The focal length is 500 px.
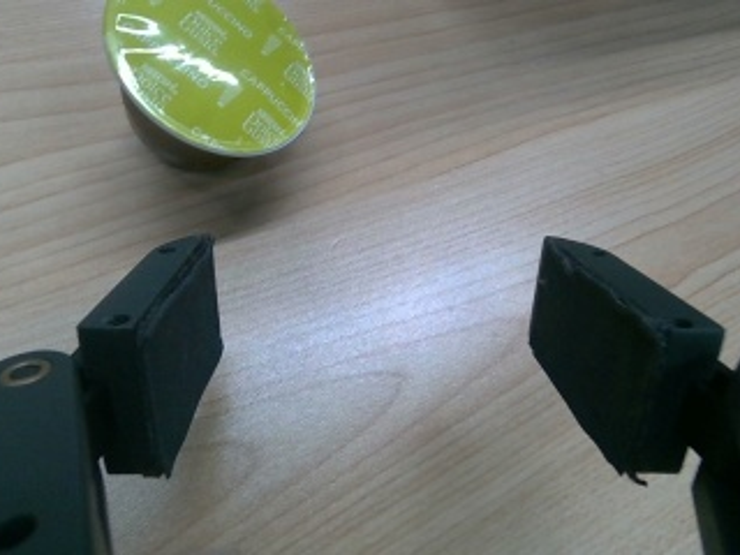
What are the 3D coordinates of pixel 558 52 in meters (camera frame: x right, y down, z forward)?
(0.078, -0.094, 0.212)

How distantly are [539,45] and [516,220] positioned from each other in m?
0.098

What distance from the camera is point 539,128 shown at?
185 millimetres

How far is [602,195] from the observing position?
0.174m

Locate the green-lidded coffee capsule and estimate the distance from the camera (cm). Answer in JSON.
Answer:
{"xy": [206, 79], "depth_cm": 11.7}

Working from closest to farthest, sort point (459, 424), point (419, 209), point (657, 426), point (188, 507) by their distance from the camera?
point (657, 426) → point (188, 507) → point (459, 424) → point (419, 209)

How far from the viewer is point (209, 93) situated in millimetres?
117

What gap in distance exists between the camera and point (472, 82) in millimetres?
191

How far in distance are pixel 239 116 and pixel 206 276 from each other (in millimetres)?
48

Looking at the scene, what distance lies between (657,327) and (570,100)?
15.1 centimetres

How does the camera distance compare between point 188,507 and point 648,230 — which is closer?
point 188,507

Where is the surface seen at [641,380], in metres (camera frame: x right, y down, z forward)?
(0.039, 0.015, 0.074)

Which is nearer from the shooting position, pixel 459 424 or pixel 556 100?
pixel 459 424

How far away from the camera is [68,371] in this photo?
0.215 feet

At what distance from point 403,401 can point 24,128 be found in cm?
13.2

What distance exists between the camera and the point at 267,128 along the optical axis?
12.4 centimetres

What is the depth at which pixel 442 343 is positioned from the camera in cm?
13.3

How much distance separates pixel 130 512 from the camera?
99mm
